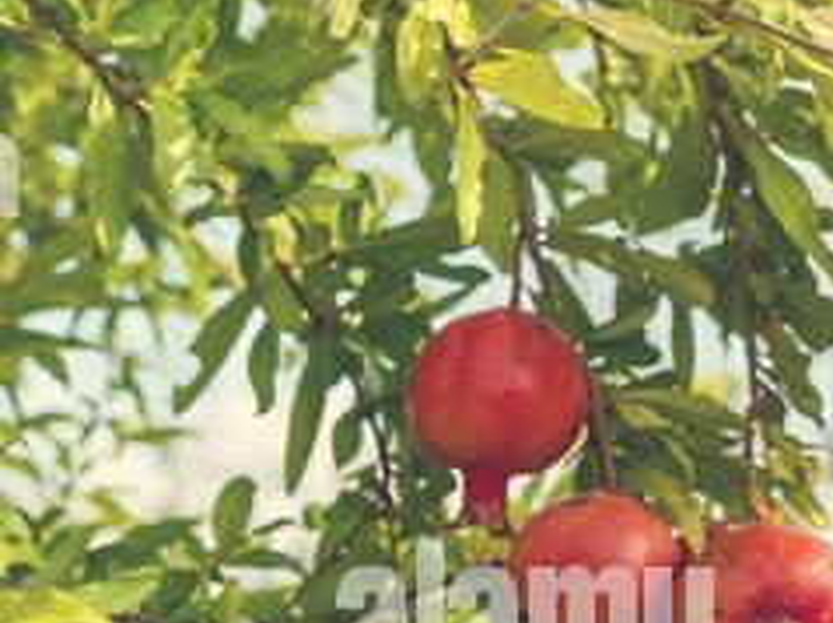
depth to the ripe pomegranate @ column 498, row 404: 1.7 metres
